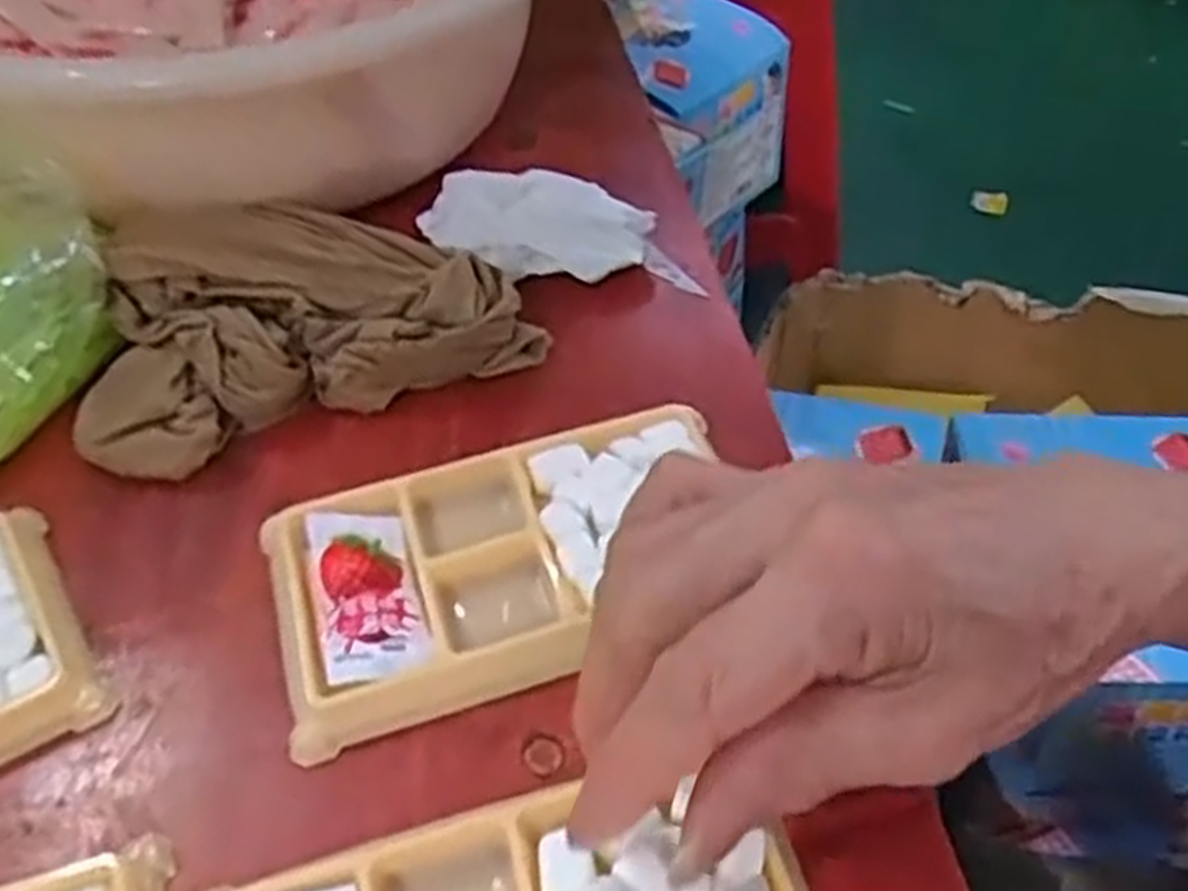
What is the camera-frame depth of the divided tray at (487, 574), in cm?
32.5
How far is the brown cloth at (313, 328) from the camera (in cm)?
37.7
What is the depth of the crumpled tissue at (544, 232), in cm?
43.0
